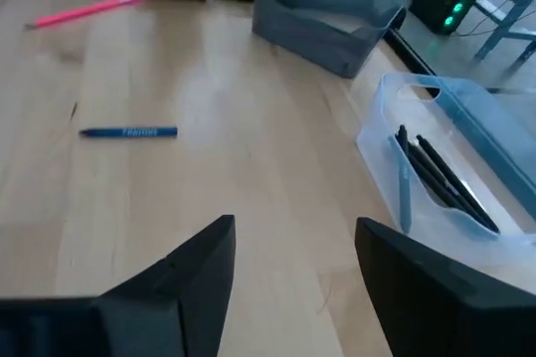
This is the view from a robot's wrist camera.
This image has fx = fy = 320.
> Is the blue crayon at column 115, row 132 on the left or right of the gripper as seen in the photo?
I'd say left.
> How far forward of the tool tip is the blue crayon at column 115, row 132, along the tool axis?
Around 0.206 m to go.
